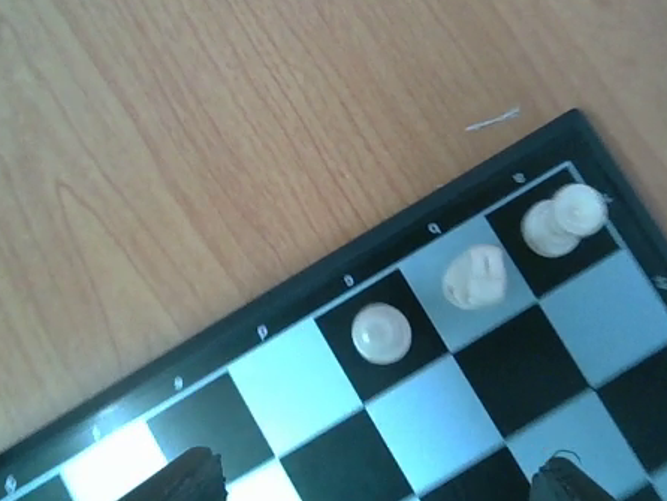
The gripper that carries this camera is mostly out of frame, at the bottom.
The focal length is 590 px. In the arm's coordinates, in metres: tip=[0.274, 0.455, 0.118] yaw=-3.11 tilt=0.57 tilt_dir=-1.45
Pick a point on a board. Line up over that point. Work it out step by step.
Board: at (380, 477)
Where the gripper would land: (399, 422)
Error right in the image ≈ -0.006 m
Error up in the image ≈ -0.017 m
Image right, in the arm's axes = (cos(yaw), sin(yaw)) = (cos(-3.11), sin(-3.11)) = (-1.000, -0.032)
Image up, in the arm's axes = (-sin(yaw), cos(yaw)) = (0.032, -1.000)
Move = error right × image right + error up × image up = -0.006 × (-1.000, -0.032) + (-0.017) × (0.032, -1.000) = (0.005, 0.017) m
Target = tip + move = (0.274, 0.455) + (0.005, 0.017) = (0.279, 0.472) m
Length of the move = √(0.005² + 0.017²) = 0.018 m
Lined up before moving (within 0.02 m)? 0.018 < 0.02, so yes
